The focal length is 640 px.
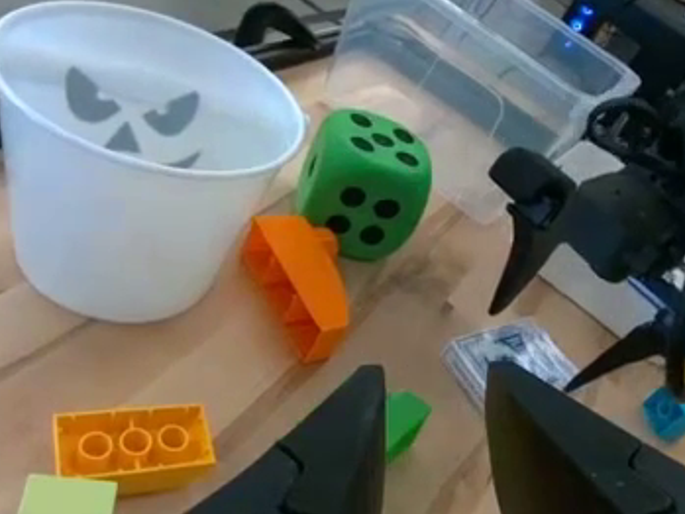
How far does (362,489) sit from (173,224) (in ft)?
0.800

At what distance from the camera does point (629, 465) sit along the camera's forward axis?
66 millimetres

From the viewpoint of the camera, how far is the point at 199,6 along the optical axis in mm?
2882

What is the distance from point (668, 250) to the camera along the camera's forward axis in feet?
1.069

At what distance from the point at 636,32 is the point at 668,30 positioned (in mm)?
54

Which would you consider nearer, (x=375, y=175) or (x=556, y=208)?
(x=556, y=208)

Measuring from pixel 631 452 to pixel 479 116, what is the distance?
0.487 metres

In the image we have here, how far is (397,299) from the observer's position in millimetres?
454

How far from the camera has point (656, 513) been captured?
56 millimetres

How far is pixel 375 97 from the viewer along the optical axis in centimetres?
58.2

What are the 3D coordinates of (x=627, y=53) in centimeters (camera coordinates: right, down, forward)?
(51.3, -36.5, 112.0)

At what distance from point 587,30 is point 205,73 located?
96.9 centimetres

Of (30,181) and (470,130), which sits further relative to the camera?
(470,130)

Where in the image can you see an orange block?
(299, 287)

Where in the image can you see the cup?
(142, 152)

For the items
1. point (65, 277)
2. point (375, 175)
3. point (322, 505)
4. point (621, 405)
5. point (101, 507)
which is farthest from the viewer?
point (621, 405)

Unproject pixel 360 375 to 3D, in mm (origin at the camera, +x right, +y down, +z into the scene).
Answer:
(3, 18, 98)

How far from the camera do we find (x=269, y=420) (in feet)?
1.110

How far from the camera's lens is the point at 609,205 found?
323 mm
